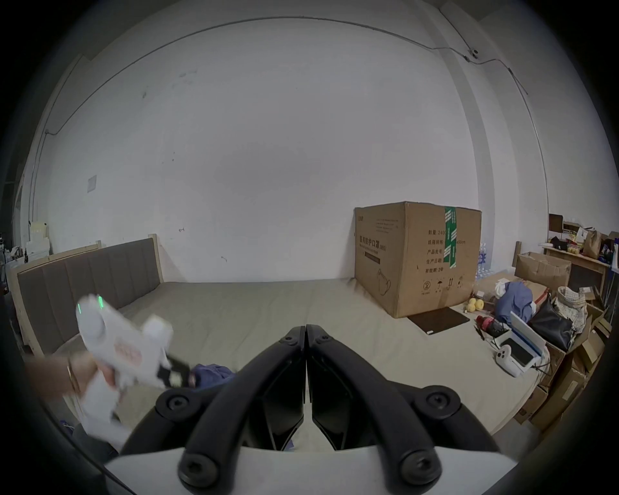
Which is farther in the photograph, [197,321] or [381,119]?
[381,119]

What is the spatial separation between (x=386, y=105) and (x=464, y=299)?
56.15 inches

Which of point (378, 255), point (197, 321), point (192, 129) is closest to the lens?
point (197, 321)

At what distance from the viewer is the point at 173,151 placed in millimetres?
1014

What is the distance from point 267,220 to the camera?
1165mm

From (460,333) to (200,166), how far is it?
1.729 meters

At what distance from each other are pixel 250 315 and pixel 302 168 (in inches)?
36.31

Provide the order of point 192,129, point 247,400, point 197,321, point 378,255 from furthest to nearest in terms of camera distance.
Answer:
1. point 192,129
2. point 378,255
3. point 197,321
4. point 247,400

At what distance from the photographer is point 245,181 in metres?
1.110

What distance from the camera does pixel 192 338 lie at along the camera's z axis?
1.781 ft

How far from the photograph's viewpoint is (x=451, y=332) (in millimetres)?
528

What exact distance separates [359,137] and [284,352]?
1356 millimetres

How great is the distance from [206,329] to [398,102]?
1907mm

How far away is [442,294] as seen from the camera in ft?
2.304

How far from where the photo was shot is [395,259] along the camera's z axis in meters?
0.723

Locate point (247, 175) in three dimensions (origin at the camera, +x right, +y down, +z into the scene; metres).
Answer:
(-0.412, -0.477, 1.104)

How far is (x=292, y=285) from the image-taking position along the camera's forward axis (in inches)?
45.43

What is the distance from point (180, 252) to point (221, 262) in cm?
34.5

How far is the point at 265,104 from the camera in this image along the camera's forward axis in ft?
3.348

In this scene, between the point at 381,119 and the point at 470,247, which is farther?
the point at 381,119

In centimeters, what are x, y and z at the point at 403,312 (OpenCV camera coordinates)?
(40.9, 27.8, 70.1)

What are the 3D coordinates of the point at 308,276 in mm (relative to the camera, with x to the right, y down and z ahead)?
(-11, 195, 1242)

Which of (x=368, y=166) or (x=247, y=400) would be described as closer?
(x=247, y=400)
